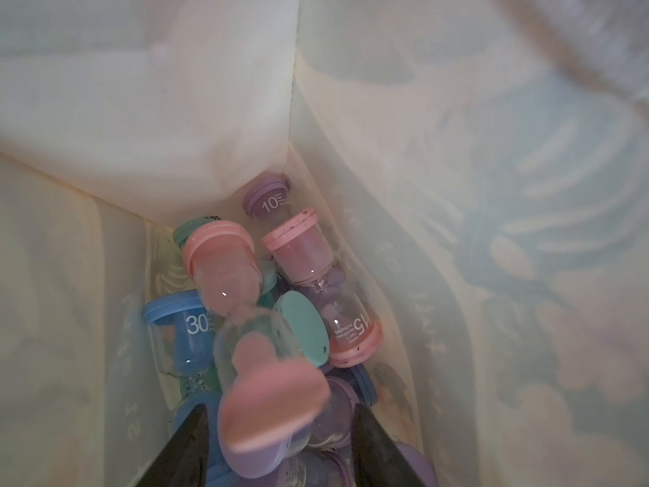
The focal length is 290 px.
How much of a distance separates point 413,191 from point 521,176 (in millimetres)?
36

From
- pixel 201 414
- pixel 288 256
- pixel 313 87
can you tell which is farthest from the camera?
pixel 288 256

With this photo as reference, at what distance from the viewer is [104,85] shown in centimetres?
6.4

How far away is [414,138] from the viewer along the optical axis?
0.092m

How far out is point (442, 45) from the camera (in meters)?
0.067

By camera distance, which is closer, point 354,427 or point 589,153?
point 589,153

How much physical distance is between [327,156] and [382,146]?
3.2cm

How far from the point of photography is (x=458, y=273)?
0.112m

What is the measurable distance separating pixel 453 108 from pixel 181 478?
0.348 ft

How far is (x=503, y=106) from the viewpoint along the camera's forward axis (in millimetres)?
66

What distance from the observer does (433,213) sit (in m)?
0.106

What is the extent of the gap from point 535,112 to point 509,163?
1.4 centimetres

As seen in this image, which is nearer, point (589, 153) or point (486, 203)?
point (589, 153)

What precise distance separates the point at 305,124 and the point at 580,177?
93 mm

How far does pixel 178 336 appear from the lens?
0.146 m

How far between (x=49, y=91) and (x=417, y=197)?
109 millimetres

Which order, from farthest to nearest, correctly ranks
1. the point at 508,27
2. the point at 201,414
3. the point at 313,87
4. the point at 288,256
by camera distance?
the point at 288,256
the point at 313,87
the point at 201,414
the point at 508,27

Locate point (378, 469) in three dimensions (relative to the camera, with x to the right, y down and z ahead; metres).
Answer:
(0.013, 0.051, 0.070)

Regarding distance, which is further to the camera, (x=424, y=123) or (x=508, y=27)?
(x=424, y=123)

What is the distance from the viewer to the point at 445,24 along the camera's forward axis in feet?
0.208

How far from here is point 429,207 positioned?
0.105 m

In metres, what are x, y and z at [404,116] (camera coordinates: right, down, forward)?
(0.023, -0.035, 0.089)

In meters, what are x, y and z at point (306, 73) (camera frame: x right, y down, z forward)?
(-0.007, -0.056, 0.103)
